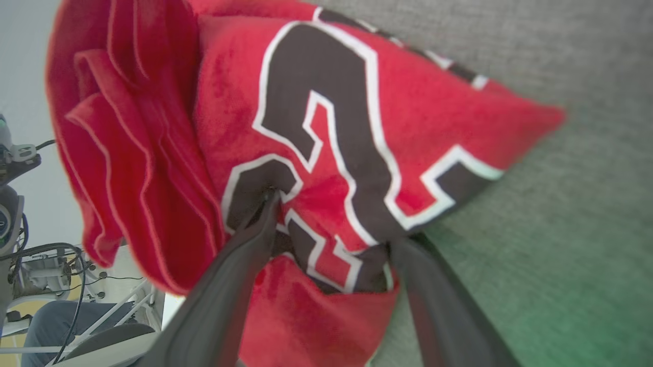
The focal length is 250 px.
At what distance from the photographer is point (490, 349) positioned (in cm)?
5.1
